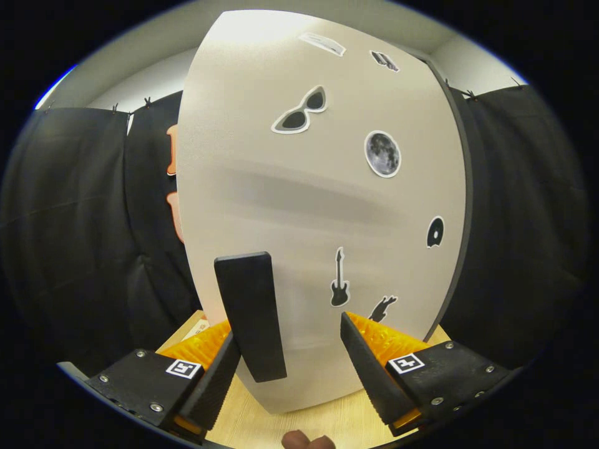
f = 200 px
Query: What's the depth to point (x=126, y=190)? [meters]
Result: 0.738 m.
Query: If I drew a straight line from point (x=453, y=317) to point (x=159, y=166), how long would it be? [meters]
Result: 1.696 m.
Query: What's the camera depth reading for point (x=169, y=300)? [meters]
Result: 0.802 m.
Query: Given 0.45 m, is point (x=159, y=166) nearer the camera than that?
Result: No.
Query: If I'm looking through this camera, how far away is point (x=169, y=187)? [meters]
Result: 0.764 m.
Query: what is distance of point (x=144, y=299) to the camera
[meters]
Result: 0.725 m.
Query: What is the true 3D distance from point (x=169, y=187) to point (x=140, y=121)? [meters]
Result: 0.567 m.
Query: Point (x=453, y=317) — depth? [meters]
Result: 0.732 m.
